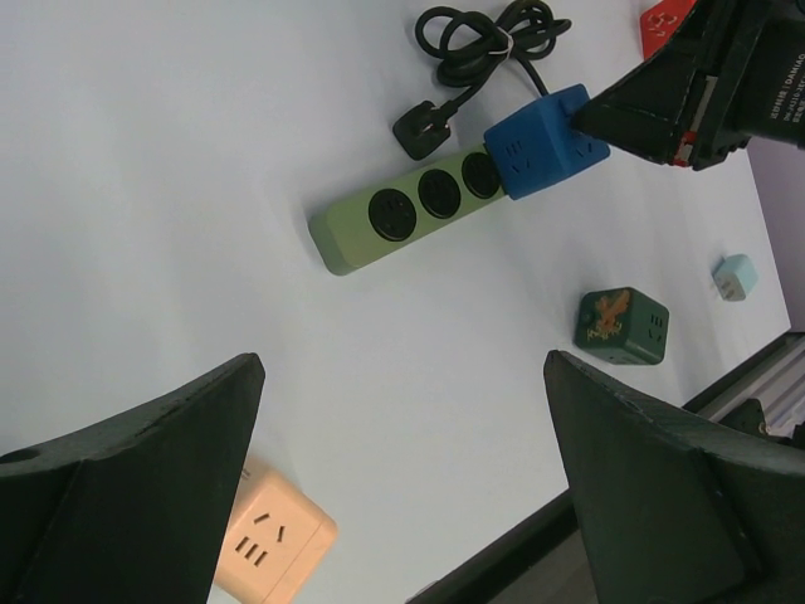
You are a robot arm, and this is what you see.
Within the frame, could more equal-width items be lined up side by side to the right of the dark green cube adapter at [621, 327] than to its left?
No

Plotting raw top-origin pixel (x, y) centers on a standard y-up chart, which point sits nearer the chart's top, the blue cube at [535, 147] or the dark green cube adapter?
The dark green cube adapter

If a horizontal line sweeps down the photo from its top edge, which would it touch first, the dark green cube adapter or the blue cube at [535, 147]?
The blue cube

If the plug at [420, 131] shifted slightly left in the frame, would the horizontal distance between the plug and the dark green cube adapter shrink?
No

